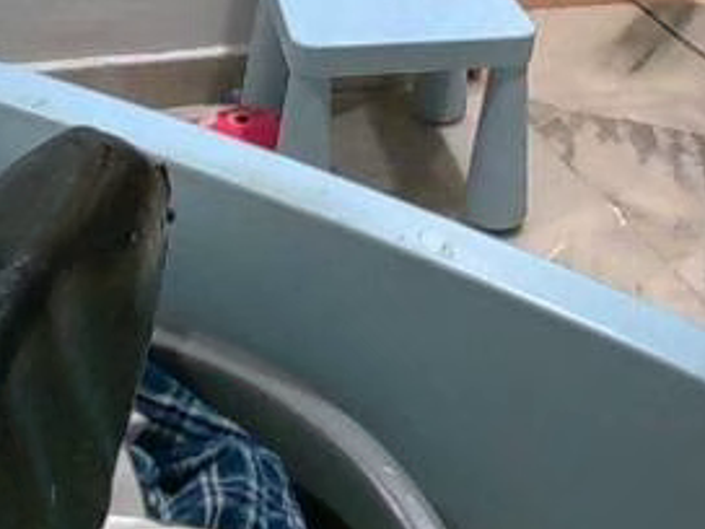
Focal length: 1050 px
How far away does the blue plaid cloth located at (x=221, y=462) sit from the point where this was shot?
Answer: 33.7 centimetres
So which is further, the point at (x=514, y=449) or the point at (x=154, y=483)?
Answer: the point at (x=514, y=449)
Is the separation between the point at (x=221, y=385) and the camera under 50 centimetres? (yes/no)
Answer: yes
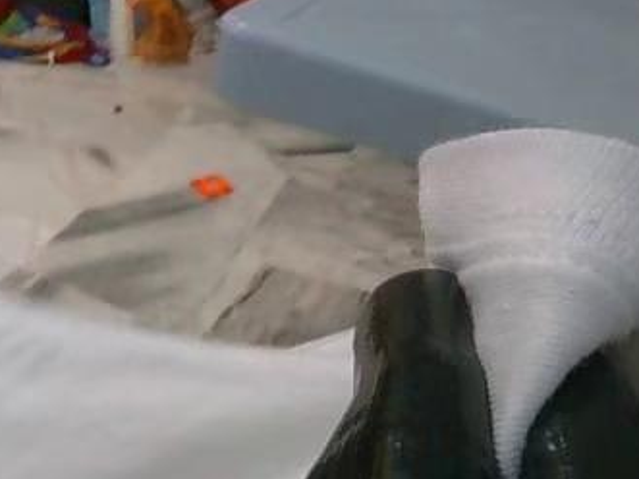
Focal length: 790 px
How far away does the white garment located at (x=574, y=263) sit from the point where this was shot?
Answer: 7.5 centimetres
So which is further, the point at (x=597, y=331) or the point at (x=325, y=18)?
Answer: the point at (x=325, y=18)
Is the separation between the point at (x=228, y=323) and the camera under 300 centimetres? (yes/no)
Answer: yes
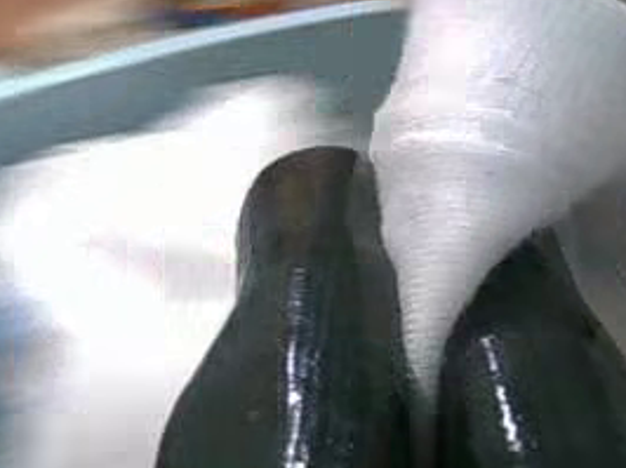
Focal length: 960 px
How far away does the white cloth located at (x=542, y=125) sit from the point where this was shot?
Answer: 7.9 centimetres
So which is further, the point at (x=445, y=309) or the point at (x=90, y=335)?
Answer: the point at (x=90, y=335)
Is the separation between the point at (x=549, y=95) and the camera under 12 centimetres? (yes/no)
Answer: yes
